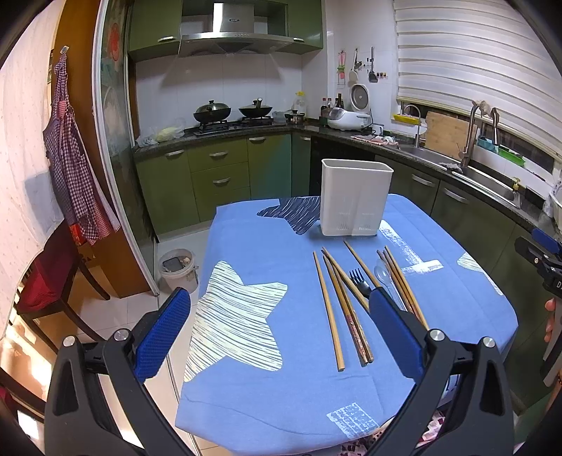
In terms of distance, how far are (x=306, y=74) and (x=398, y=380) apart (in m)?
2.579

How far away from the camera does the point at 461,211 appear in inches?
26.64

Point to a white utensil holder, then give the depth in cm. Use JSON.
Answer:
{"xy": [355, 200], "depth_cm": 42.0}

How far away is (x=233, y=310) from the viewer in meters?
0.312

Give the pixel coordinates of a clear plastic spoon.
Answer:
(382, 274)

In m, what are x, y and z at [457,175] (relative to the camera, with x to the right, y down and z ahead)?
(0.786, -0.240, 0.688)

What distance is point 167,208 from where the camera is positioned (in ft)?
5.125

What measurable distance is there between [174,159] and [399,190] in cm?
148.5

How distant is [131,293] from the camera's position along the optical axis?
114.4 cm

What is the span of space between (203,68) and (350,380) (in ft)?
7.570

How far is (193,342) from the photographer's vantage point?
0.261m

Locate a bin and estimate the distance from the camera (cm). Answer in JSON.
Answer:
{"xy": [177, 268], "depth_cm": 118.8}

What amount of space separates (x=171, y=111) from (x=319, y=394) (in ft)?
7.196

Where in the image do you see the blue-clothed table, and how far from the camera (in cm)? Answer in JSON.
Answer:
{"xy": [267, 393], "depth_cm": 20.2}

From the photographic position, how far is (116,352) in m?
0.053

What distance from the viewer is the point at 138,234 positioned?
44.52 inches

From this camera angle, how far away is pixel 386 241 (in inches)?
17.72

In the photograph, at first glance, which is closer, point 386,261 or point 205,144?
point 386,261

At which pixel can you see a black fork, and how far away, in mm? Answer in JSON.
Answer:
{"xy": [362, 281], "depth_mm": 353}

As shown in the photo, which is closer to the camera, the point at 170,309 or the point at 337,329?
the point at 170,309

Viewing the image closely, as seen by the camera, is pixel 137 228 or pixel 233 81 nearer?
pixel 137 228

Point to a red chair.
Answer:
(46, 281)

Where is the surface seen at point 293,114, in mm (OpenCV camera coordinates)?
(135, -1086, 1831)
